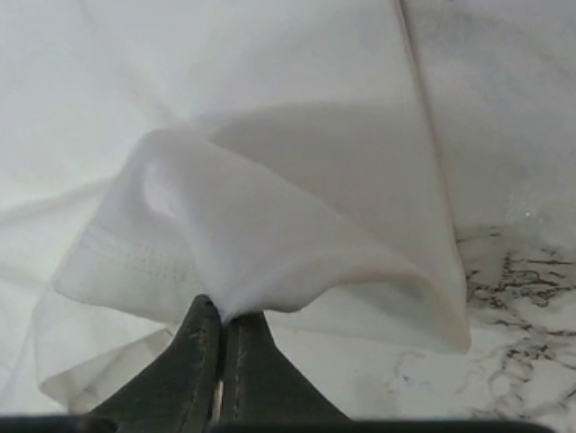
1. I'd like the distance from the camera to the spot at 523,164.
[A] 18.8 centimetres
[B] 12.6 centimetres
A
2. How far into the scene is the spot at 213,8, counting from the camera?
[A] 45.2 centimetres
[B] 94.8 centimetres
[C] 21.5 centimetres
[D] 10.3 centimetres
C
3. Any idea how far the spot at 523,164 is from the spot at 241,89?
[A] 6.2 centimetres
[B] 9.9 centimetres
B
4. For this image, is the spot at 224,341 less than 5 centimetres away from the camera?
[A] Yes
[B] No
B
